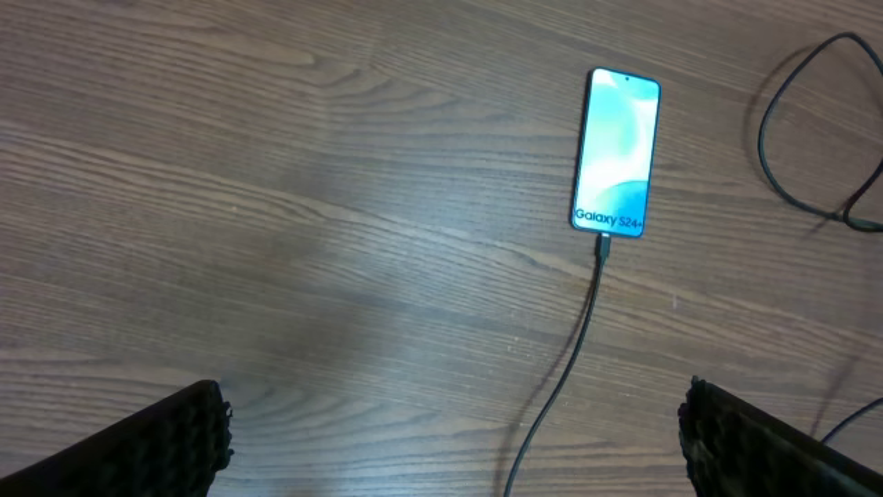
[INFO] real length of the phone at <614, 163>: 16 centimeters
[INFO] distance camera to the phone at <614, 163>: 43 centimeters
